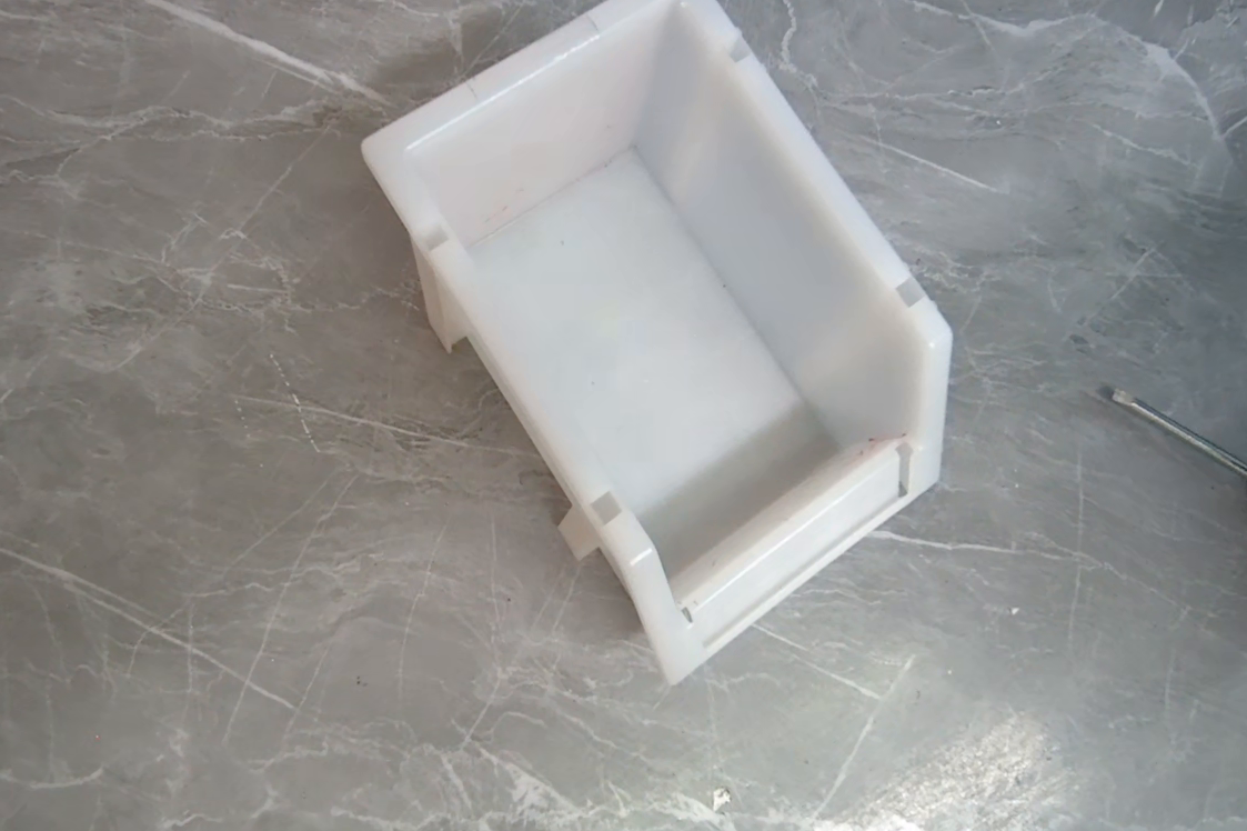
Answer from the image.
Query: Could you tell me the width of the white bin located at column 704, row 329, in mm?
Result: roughly 120 millimetres
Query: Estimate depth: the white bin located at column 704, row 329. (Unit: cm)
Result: Somewhere near 30.1 centimetres.
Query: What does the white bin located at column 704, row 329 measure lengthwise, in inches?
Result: Best guess, 7.3 inches.
